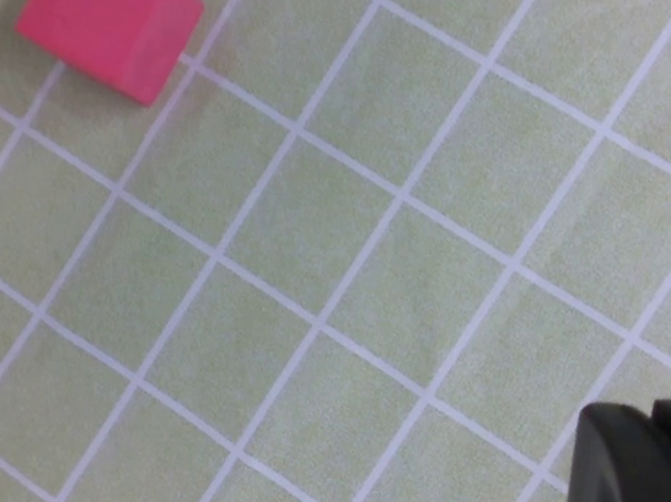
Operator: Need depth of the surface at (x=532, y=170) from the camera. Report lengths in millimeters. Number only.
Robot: 264
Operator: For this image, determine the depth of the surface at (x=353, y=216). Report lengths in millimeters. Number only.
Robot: 271
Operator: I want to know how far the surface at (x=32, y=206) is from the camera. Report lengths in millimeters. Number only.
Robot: 285
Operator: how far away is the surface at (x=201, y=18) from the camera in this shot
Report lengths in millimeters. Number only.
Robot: 279
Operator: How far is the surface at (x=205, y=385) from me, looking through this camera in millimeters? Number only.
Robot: 275
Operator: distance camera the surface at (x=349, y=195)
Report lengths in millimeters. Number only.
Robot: 271
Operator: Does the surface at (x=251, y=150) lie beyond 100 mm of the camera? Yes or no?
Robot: Yes
